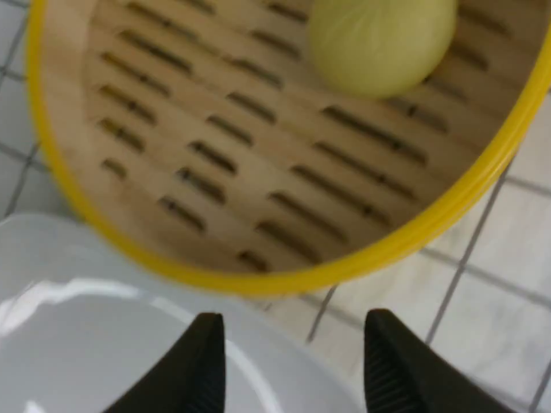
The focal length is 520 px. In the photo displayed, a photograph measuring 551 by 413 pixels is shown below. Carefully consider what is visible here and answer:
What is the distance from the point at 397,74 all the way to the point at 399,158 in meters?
0.034

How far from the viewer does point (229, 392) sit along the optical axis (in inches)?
9.71

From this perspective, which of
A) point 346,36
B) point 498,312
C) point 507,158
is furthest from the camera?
point 498,312

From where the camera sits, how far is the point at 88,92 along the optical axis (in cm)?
25.8

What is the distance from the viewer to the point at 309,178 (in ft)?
0.754

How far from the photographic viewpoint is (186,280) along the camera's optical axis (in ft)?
0.660

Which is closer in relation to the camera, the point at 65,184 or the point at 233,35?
the point at 65,184

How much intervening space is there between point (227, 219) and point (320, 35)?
0.088 m

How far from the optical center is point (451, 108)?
8.35 inches

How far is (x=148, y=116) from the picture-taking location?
0.263 meters

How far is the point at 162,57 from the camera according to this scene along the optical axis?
26.9cm

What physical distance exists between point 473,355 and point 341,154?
4.19 inches

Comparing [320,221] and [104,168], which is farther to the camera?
[104,168]

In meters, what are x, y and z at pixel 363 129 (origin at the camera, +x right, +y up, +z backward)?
(0.038, 0.033, -0.227)

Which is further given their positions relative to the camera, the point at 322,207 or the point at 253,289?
the point at 322,207

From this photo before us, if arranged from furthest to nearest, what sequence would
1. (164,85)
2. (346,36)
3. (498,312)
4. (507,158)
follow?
(164,85), (498,312), (346,36), (507,158)

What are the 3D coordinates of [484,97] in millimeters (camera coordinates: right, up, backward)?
(81, 43, -205)

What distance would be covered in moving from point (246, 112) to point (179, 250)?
70mm

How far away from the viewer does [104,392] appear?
0.269m

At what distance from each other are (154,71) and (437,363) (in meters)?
0.214

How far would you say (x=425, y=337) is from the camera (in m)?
0.238

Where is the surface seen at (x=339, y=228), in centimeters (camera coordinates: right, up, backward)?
(2.7, -0.9, -21.8)

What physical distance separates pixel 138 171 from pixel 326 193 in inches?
3.60
